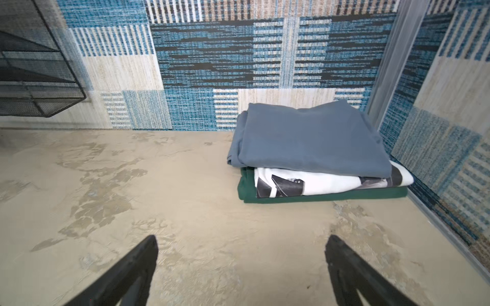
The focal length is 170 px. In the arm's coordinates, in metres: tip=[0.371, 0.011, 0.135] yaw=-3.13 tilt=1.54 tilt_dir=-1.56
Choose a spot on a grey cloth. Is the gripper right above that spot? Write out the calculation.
Grey cloth: at (325, 138)
Going straight down, the gripper lands: below the picture
Error right in the picture ≈ 0.137 m
Error up in the picture ≈ 0.193 m
Picture right, in the arm's axes = (cos(yaw), sin(yaw)) = (cos(-3.13), sin(-3.13)) = (-1.000, -0.012)
Picture up, in the arm's axes = (-sin(yaw), cos(yaw)) = (0.012, -1.000)
Move = error right × picture right + error up × picture up = 0.137 × (-1.000, -0.012) + 0.193 × (0.012, -1.000) = (-0.135, -0.195) m
Goal = tip + move = (0.371, 0.011) + (-0.135, -0.195) = (0.236, -0.184) m
Length of the move = √((-0.135)² + (-0.195)²) = 0.237 m
Lined up (within 0.02 m)? 0.237 ≥ 0.02, so no
